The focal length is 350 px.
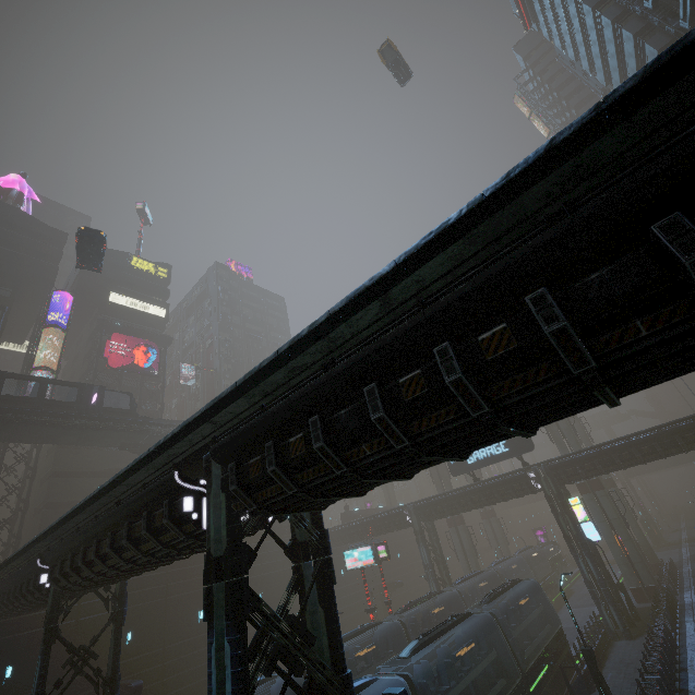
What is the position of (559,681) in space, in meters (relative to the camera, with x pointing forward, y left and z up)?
(19.56, -11.81, -18.64)

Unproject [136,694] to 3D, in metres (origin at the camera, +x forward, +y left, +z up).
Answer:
(22.00, 13.27, -21.83)

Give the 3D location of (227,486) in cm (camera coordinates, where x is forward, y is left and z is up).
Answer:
(771, 265, -306)

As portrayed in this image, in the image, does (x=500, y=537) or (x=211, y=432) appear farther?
(x=500, y=537)

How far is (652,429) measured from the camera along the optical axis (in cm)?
2612

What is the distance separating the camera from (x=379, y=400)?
537cm

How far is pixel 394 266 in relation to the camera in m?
4.55

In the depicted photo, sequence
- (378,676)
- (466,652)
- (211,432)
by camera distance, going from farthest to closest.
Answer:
1. (466,652)
2. (378,676)
3. (211,432)

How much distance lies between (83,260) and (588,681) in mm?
42472

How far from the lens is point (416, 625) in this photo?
25288 mm

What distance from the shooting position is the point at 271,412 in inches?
272

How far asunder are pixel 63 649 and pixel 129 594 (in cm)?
434

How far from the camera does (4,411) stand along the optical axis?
27191 millimetres

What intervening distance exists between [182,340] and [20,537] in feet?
135

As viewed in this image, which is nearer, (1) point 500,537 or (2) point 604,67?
(2) point 604,67

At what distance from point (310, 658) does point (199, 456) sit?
539 centimetres

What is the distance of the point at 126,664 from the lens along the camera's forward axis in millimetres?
24845

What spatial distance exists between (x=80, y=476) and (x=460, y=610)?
39965 mm

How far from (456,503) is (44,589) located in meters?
30.2

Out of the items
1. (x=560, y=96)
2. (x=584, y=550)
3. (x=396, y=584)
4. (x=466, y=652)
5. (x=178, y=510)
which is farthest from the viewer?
(x=560, y=96)

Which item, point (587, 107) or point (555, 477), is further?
point (587, 107)

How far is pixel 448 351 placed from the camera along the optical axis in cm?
479

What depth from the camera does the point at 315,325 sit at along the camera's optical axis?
17.5ft
